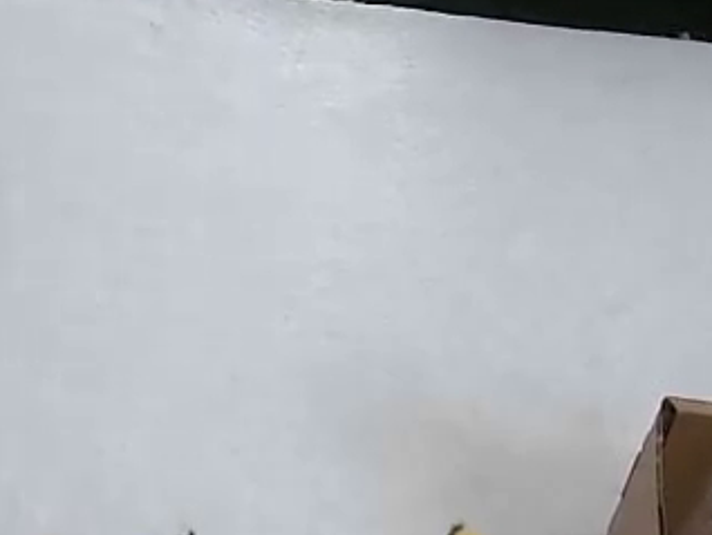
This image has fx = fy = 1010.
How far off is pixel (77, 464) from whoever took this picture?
279 mm.
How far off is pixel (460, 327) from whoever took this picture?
333 mm.
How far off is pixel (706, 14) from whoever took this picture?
612 mm.
